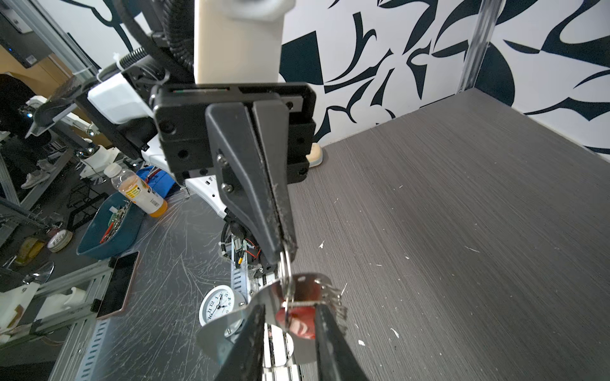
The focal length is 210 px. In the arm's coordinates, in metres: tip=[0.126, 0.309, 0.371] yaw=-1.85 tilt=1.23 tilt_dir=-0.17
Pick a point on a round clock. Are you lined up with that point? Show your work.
Round clock: pixel (221, 300)
Going straight down, the gripper lands at: (351, 379)
Gap right in the image ≈ -0.240 m
Gap up in the image ≈ 0.122 m
Image right, in the arm's axes = (cos(yaw), sin(yaw)) = (cos(-1.85), sin(-1.85)) = (-0.276, -0.961)
Image up, in the arm's axes = (-sin(yaw), cos(yaw)) = (0.961, -0.276)
Move = gap right × image right + gap up × image up = -0.240 × (-0.276, -0.961) + 0.122 × (0.961, -0.276) = (0.183, 0.197) m
Goal = tip + move = (0.126, 0.309) + (0.183, 0.197) = (0.309, 0.506) m
Distance to move = √(0.183² + 0.197²) = 0.269 m
Lined up (within 0.02 m)? 0.269 ≥ 0.02, so no
